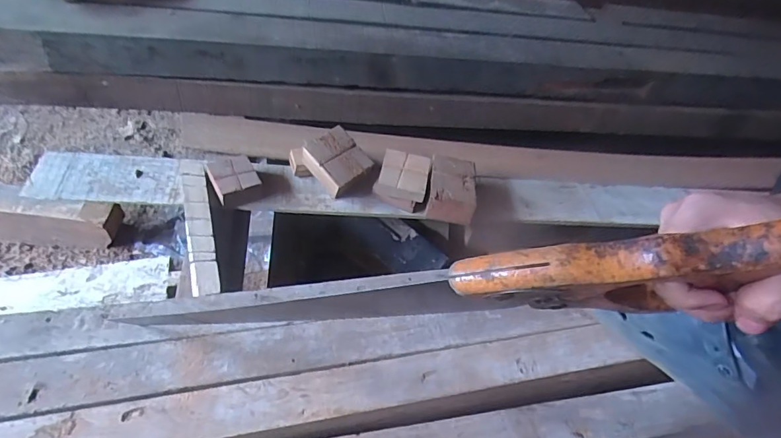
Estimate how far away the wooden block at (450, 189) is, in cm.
83.8
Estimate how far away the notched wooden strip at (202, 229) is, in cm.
72.3
